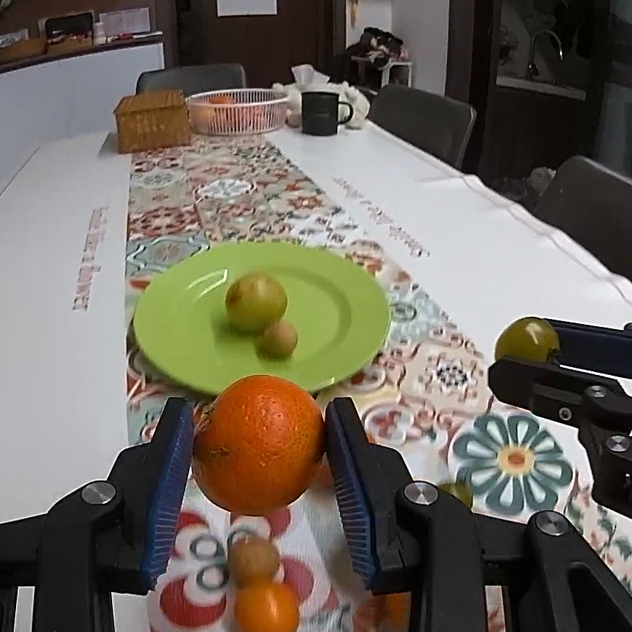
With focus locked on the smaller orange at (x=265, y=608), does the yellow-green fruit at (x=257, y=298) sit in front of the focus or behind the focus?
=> behind the focus
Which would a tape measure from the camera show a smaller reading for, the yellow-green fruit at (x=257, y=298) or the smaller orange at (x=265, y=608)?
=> the smaller orange
